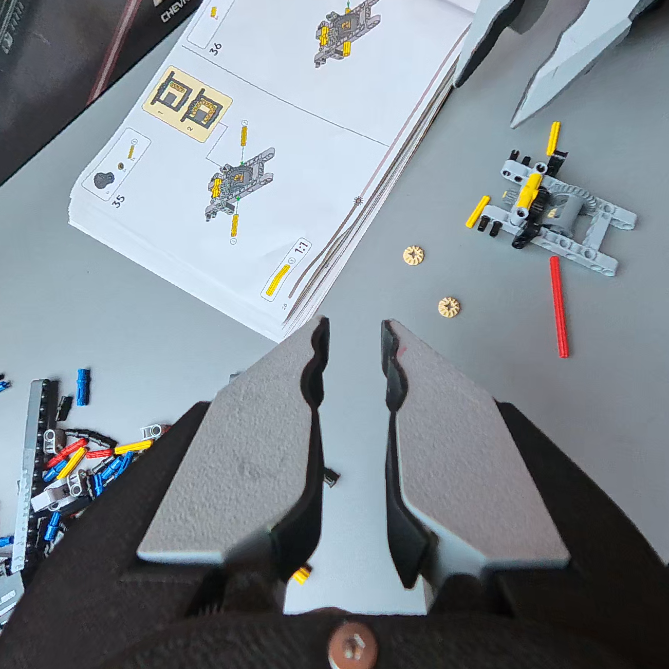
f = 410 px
**How far from the instruction booklet at (291, 108) is the red rod at (559, 305)? Give it in mm.**
225 mm

**How far from the grey worktop at (664, 402) is the loose yellow rod at (478, 210)? Give it in mm.**
157 mm

**How far from pixel (200, 406) is pixel (327, 211)? Give it in mm.**
209 mm

**How far from pixel (37, 61) is pixel (231, 134)? Give it in mm.**
128 mm

**How far from pixel (656, 475) is pixel (328, 45)? Give it in mm.**
349 mm

